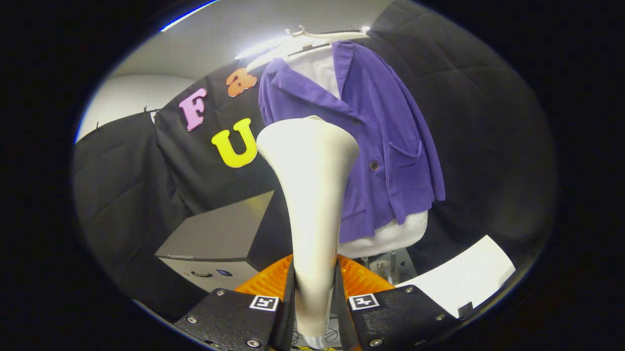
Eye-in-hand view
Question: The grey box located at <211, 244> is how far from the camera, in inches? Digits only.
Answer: 13.2

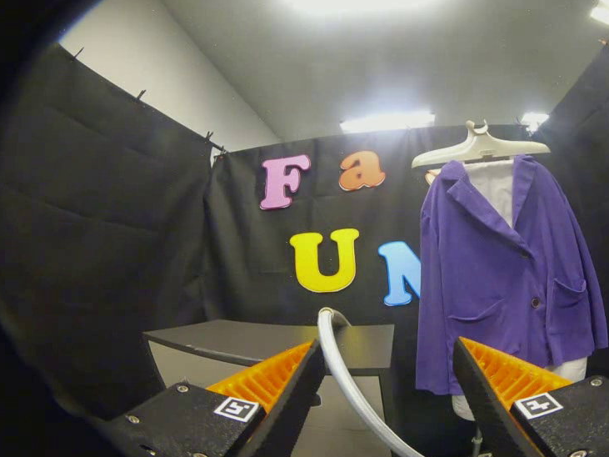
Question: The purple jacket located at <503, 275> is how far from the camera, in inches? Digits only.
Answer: 17.0

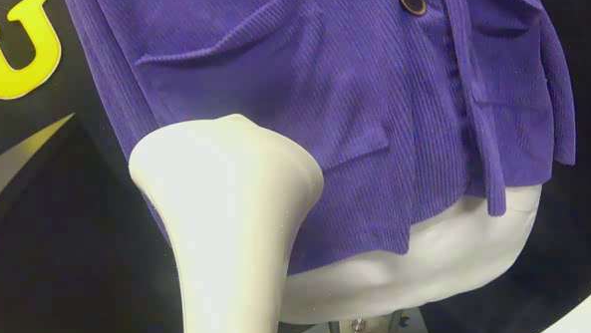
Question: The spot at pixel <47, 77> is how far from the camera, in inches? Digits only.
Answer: 24.4

